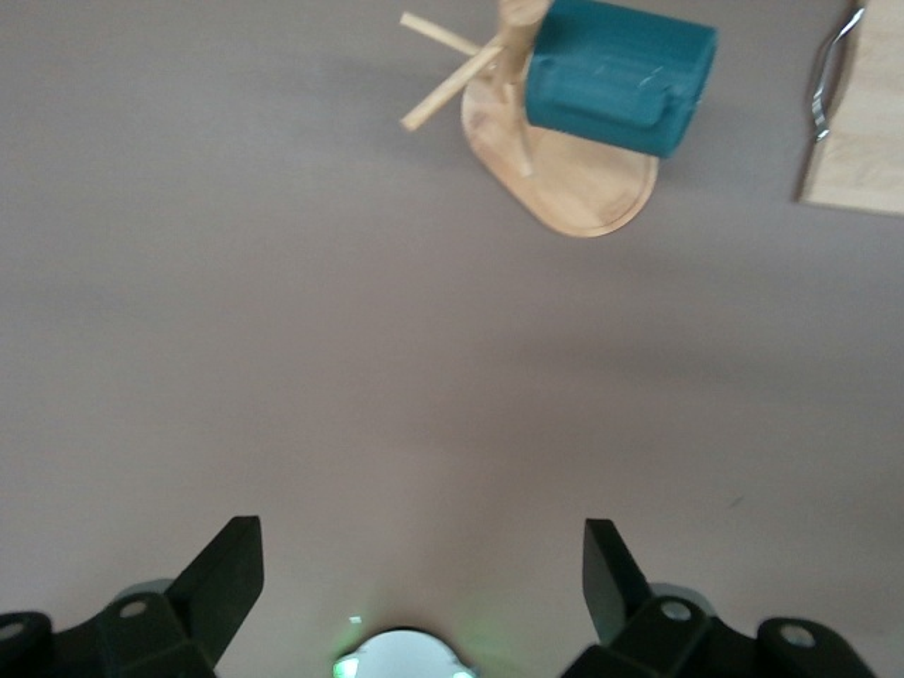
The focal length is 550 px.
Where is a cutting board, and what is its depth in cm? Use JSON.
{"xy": [855, 173], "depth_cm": 54.7}
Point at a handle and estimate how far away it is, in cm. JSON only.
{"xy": [821, 120], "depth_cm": 54.3}
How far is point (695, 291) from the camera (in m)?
0.604
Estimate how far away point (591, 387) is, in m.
0.640
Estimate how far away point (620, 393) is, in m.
0.640
